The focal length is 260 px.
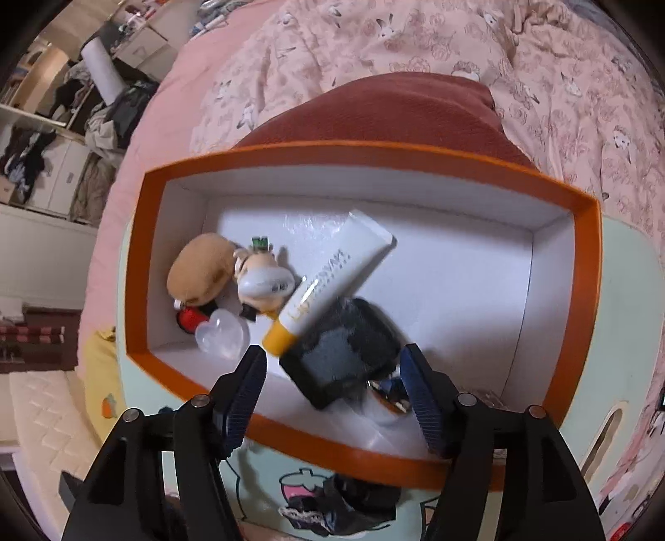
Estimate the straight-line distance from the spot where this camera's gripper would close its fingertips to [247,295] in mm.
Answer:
56

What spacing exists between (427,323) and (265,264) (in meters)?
0.096

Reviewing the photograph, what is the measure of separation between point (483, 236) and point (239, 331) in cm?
16.6

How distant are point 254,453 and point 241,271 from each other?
0.154 m

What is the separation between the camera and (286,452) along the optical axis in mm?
92

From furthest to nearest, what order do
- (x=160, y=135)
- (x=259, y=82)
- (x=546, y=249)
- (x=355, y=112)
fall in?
(x=160, y=135) > (x=259, y=82) > (x=355, y=112) > (x=546, y=249)

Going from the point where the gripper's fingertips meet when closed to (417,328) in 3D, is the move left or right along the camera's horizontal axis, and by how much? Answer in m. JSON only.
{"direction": "right", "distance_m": 0.047}

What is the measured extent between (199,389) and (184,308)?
66 mm

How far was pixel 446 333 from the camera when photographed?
13.3 cm

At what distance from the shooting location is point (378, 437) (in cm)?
11.1

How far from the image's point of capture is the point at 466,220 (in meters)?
0.128

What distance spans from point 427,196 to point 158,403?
12.35 inches

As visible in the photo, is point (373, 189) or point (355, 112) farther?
point (355, 112)

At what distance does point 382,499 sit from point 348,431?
61 mm

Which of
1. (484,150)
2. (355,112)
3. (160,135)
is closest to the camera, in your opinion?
(484,150)

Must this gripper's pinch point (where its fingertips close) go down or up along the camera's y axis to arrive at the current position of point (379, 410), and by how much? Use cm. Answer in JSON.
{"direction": "down", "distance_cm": 2.9}

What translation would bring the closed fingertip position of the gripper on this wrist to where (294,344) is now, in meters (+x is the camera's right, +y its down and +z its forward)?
(-0.022, -0.003, 0.006)

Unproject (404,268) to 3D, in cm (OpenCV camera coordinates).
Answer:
(4.1, -0.8, 14.1)

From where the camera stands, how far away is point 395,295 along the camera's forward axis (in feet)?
0.466

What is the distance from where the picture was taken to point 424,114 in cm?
14.1

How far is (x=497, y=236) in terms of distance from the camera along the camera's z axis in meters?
0.122

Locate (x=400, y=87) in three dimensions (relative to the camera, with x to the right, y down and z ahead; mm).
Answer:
(54, -158, 157)

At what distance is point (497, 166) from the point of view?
0.241ft

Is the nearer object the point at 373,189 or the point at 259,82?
the point at 373,189

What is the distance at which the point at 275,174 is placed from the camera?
12.2 cm

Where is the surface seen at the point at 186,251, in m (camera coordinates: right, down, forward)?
(-0.093, -0.020, 0.144)

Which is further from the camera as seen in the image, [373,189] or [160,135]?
[160,135]
